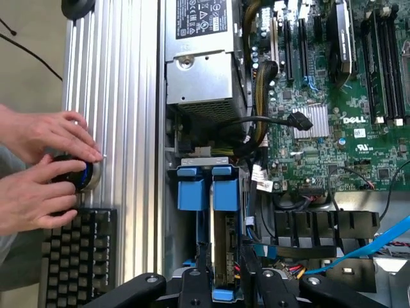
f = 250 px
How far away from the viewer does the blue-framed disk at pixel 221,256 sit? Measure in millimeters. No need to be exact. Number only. 222
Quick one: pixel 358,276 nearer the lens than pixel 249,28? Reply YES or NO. YES
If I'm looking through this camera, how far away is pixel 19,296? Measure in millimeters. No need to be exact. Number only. 1345
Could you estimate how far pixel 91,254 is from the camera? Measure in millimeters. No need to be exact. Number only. 384
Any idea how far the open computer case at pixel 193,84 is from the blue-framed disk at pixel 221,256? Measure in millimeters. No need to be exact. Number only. 158
